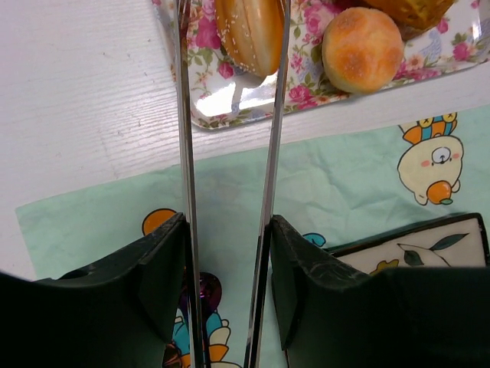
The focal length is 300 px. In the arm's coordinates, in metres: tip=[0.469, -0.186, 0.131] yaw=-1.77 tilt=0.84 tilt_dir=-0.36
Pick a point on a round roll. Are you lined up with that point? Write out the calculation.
Round roll: at (361, 47)
Where the gripper would land if lowered vertically: (211, 198)
Error right in the image ≈ 0.107 m
Error up in the image ≈ 0.113 m
Image right, in the arm's axes = (cos(yaw), sin(yaw)) = (cos(-1.77), sin(-1.77)) = (-0.198, -0.980)
Image up, in the arm's axes = (-sin(yaw), cos(yaw)) = (0.980, -0.198)
Move = error right × image right + error up × image up = 0.107 × (-0.198, -0.980) + 0.113 × (0.980, -0.198) = (0.090, -0.127) m
New position = tip + move = (0.469, -0.186) + (0.090, -0.127) = (0.559, -0.313) m
Distance to move = √(0.090² + (-0.127)²) = 0.156 m
Lined up (within 0.02 m)? 0.156 ≥ 0.02, so no
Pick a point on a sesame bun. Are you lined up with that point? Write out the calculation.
Sesame bun: at (249, 31)
Where the gripper would land if lowered vertically: (211, 198)
Error right in the image ≈ 0.022 m
Error up in the image ≈ 0.117 m
Image right, in the arm's axes = (cos(yaw), sin(yaw)) = (cos(-1.77), sin(-1.77)) = (-0.198, -0.980)
Image up, in the arm's axes = (-sin(yaw), cos(yaw)) = (0.980, -0.198)
Move = error right × image right + error up × image up = 0.022 × (-0.198, -0.980) + 0.117 × (0.980, -0.198) = (0.110, -0.045) m
New position = tip + move = (0.469, -0.186) + (0.110, -0.045) = (0.579, -0.231) m
Distance to move = √(0.110² + (-0.045)²) = 0.119 m
Lined up (within 0.02 m)? 0.119 ≥ 0.02, so no
